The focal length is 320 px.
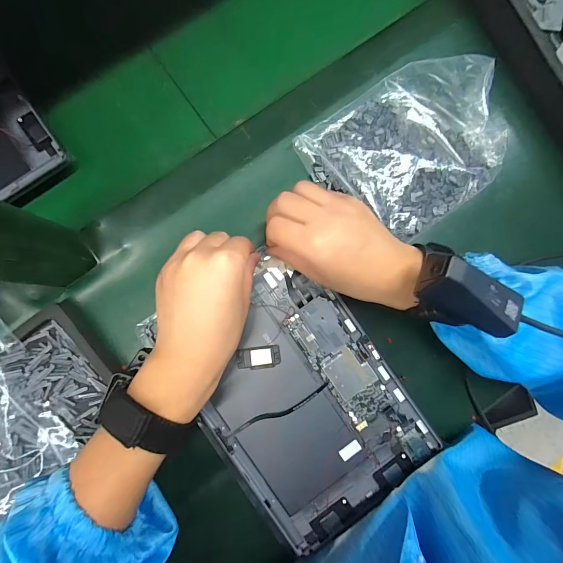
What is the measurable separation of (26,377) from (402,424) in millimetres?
347

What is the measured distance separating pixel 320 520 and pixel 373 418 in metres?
0.10

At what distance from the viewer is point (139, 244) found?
0.32 m

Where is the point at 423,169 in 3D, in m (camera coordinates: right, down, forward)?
(0.145, -0.115, 0.326)

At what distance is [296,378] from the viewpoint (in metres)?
0.30

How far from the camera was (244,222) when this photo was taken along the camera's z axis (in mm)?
330

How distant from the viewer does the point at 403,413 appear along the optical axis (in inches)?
11.82

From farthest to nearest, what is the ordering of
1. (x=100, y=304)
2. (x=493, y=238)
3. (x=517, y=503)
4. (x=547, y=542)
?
(x=493, y=238) > (x=100, y=304) > (x=517, y=503) > (x=547, y=542)

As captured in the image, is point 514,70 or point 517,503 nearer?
point 517,503

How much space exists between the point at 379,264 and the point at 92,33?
428mm

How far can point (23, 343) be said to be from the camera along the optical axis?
0.29m

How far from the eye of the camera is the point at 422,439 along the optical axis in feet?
0.98

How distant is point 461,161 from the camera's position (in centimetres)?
33.5

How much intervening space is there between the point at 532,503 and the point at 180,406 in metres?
0.25

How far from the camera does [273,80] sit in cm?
36.9

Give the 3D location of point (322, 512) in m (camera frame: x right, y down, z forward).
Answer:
(0.038, 0.212, 0.292)

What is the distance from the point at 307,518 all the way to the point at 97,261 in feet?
1.02

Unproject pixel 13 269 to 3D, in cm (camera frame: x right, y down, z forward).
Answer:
(-19.1, -0.9, 22.8)

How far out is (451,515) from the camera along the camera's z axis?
0.22m

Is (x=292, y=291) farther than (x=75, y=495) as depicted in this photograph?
Yes

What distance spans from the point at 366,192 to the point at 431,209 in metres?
0.07

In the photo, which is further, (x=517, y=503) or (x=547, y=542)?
(x=517, y=503)

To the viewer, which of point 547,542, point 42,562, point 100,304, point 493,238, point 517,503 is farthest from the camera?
point 493,238
